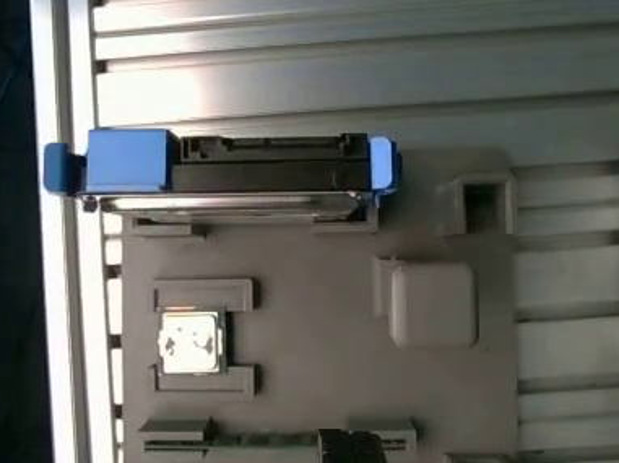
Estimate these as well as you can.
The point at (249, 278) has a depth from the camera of 0.348 metres.
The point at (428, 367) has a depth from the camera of 0.357 metres.
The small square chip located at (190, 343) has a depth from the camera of 0.345 metres.
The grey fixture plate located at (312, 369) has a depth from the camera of 0.357 metres.
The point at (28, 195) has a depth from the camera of 1.192 metres.
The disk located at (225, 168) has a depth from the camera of 0.211 metres.
